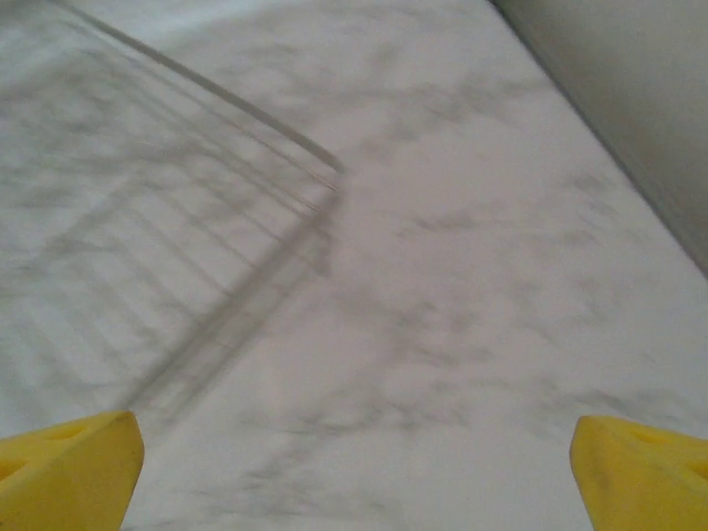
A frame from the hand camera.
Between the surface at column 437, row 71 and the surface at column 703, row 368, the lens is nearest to the surface at column 703, row 368.
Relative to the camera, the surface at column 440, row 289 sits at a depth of 0.342 m.
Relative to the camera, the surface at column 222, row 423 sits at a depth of 0.314 m.
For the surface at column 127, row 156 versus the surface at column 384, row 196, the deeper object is the surface at column 127, row 156.
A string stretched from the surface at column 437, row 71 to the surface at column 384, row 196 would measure 0.167 m.
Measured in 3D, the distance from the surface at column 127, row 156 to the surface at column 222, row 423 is 0.298 m.
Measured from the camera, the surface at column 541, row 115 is 0.410 m away.
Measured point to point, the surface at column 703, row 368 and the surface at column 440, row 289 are 0.184 m apart.
